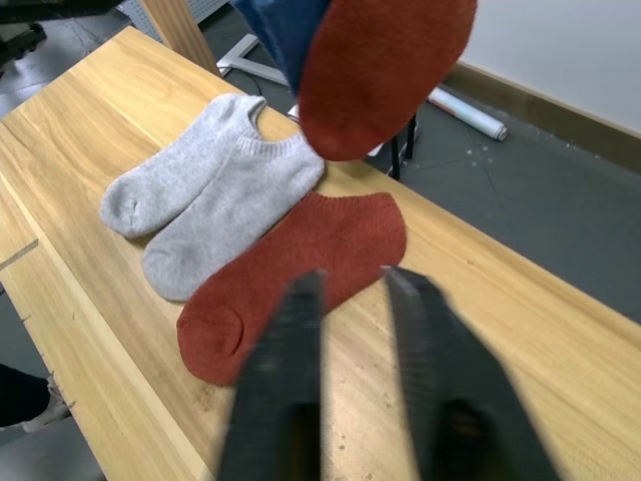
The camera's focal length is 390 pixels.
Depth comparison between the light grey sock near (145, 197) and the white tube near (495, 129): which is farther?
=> The white tube.
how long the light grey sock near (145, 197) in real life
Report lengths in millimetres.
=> 191 mm.
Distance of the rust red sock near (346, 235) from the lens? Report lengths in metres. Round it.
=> 0.31 m.
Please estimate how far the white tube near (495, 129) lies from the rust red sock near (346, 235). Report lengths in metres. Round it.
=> 0.93 m.
